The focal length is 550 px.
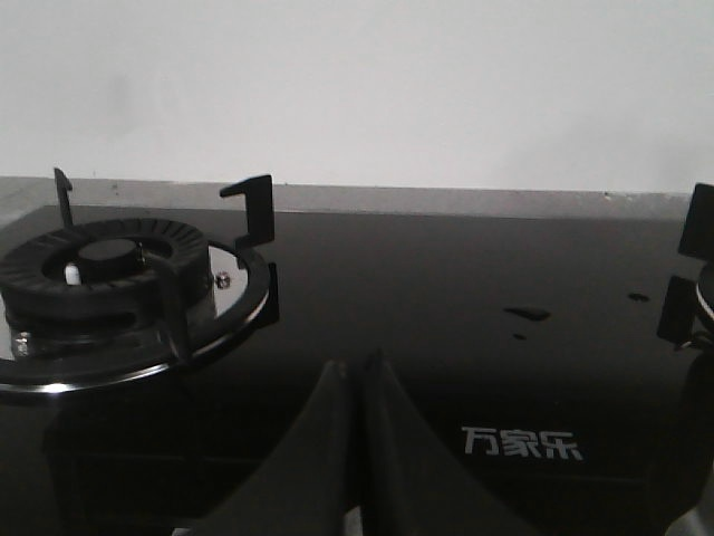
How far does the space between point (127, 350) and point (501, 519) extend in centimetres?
24.3

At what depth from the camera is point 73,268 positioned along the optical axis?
11.60 inches

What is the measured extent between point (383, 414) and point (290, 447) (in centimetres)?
1.8

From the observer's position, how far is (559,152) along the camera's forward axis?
1.747ft

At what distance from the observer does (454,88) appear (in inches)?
20.26

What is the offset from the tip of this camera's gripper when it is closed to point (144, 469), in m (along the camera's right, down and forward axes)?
(-0.082, 0.053, 0.098)

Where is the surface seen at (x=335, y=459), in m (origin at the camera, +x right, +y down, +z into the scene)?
(-0.003, 0.030, 0.077)

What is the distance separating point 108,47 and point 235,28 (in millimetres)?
121

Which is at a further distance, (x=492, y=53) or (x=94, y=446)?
(x=492, y=53)

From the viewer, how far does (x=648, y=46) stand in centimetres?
49.3

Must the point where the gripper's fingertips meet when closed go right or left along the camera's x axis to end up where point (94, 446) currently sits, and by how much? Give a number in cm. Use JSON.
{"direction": "left", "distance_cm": 10.7}

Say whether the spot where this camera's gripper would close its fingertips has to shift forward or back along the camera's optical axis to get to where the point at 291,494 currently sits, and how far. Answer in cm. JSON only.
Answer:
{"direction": "back", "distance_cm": 4.9}

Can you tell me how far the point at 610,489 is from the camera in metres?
0.204

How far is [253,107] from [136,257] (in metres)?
0.264

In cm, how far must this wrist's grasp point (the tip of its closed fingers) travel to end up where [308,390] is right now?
14.7

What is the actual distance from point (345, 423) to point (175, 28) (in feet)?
1.645

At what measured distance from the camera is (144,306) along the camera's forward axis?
277 mm

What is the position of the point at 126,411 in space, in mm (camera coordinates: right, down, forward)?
(-102, 73, 245)

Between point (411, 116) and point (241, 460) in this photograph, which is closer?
point (241, 460)

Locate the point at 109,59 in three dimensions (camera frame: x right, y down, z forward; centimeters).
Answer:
(-23.1, -17.3, 51.8)

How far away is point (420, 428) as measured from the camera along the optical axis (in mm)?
88

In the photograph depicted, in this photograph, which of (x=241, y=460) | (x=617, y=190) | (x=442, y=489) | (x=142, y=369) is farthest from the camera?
(x=617, y=190)

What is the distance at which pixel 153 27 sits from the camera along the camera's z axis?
0.505 meters

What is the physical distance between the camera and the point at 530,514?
7.66 inches

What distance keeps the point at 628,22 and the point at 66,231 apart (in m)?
0.479

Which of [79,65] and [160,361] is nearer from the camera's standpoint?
[160,361]

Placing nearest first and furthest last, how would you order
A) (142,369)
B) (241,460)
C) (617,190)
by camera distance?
1. (241,460)
2. (142,369)
3. (617,190)
